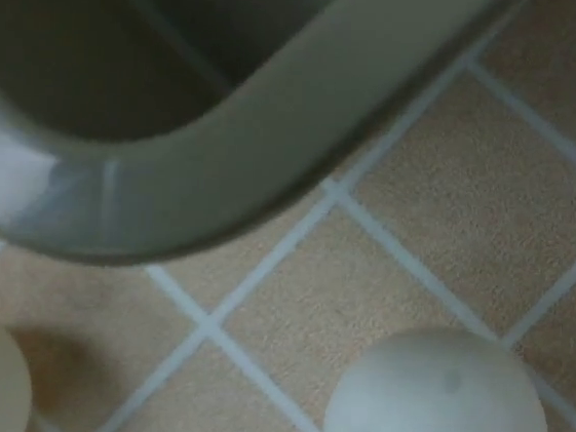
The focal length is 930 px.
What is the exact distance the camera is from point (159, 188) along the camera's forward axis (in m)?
0.110

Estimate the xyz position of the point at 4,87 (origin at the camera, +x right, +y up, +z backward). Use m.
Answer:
(-0.035, 0.016, -0.119)

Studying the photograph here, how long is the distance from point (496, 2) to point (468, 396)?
69 mm

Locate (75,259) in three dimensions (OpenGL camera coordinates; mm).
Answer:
(-25, -5, -113)

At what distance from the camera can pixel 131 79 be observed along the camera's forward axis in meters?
0.171

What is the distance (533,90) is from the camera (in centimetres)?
19.4

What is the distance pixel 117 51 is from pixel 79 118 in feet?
0.183

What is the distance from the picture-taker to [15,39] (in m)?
0.139

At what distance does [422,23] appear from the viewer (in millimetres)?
107

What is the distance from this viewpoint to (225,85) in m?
0.206

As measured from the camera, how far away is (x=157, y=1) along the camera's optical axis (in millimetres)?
215

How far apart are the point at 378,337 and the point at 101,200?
9.3cm

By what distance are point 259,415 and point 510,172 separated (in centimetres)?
7.2

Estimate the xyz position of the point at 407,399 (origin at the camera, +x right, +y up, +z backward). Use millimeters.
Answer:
(19, -30, -150)

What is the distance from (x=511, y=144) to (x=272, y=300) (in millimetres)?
60

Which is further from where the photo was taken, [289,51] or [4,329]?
[4,329]

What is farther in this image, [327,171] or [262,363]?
[262,363]

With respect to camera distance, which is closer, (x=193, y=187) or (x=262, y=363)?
(x=193, y=187)

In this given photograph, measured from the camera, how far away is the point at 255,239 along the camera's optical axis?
0.655ft

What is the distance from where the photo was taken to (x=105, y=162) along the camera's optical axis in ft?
0.367

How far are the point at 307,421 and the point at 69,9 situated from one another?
0.093 metres
